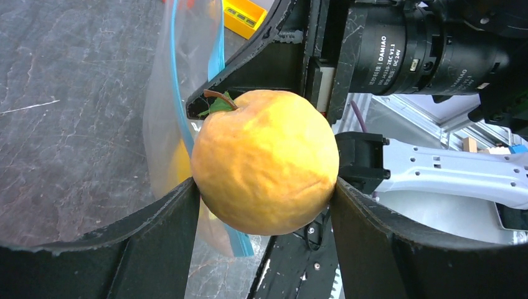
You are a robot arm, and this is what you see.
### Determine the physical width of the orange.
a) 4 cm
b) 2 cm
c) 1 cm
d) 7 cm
d

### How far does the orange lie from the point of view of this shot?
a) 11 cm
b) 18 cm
a

